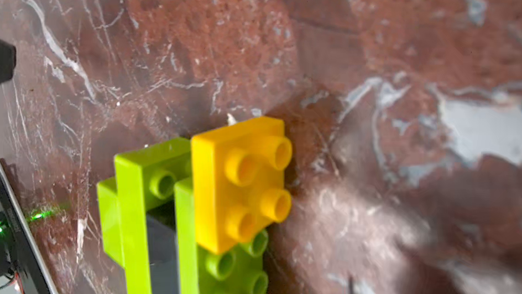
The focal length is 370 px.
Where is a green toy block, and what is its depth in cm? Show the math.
Position in the image: (222, 280)
Edge pixels: (180, 278), (265, 272)
Size in the image = sqrt((265 - 180)^2 + (278 - 272)^2) = 85 px
True size ≈ 3.0 cm
Depth = focal length * true size / size in the image = 370 * 3.0 / 85 = 13.1 cm
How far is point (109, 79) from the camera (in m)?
0.205
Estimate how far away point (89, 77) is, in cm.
22.4
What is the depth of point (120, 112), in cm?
20.2
